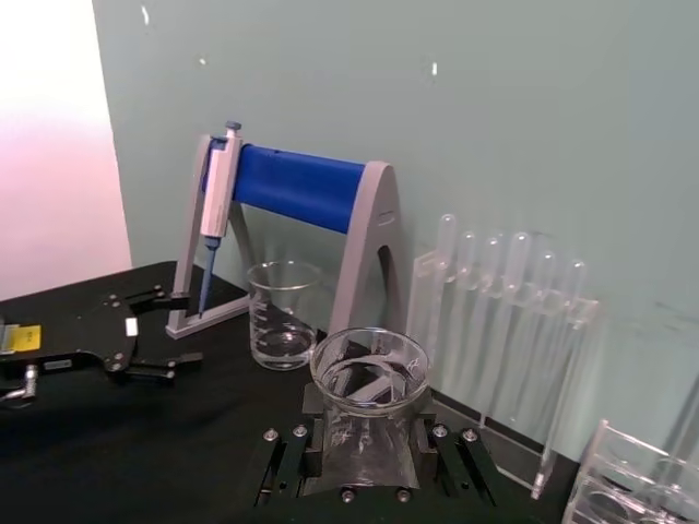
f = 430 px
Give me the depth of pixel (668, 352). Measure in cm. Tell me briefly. The distance from the camera to pixel (668, 352) is 34.8 cm.
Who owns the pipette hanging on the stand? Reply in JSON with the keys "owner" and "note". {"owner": null, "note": "The photo can't show who owns the pipette."}
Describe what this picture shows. A gripper holds a clear beaker over a black surface, with a pipette on a stand, another beaker, a rack of clear tubes and another robotic gripper around it.
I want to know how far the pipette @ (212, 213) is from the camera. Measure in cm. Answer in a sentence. From the look of it, the pipette @ (212, 213) is 50.7 cm from the camera.
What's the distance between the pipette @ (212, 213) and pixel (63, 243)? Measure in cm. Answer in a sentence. In the real scene, the pipette @ (212, 213) and pixel (63, 243) are separated by 66.4 cm, point to point.
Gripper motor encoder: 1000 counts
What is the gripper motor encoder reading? The gripper motor encoder reads 1000 counts.
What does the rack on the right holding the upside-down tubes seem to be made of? It seems to be made of clear plastic.
